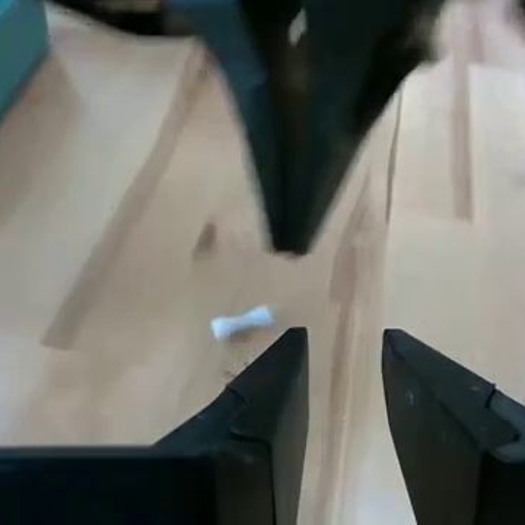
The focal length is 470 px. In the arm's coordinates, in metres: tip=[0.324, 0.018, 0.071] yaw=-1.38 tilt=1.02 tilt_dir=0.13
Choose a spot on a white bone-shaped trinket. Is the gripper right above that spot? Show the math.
White bone-shaped trinket: pixel (242, 321)
Spot straight below the gripper: (313, 451)
Gap right in the picture ≈ -0.030 m
Gap up in the picture ≈ 0.052 m
Picture right, in the arm's axes = (cos(yaw), sin(yaw)) = (cos(-1.38), sin(-1.38)) = (0.190, -0.982)
Picture up, in the arm's axes = (-sin(yaw), cos(yaw)) = (0.982, 0.190)
Move = gap right × picture right + gap up × picture up = -0.030 × (0.190, -0.982) + 0.052 × (0.982, 0.190) = (0.045, 0.039) m
Target = tip + move = (0.324, 0.018) + (0.045, 0.039) = (0.369, 0.057) m
Length of the move = √(0.045² + 0.039²) = 0.060 m
Lined up (within 0.02 m)? 0.060 ≥ 0.02, so no
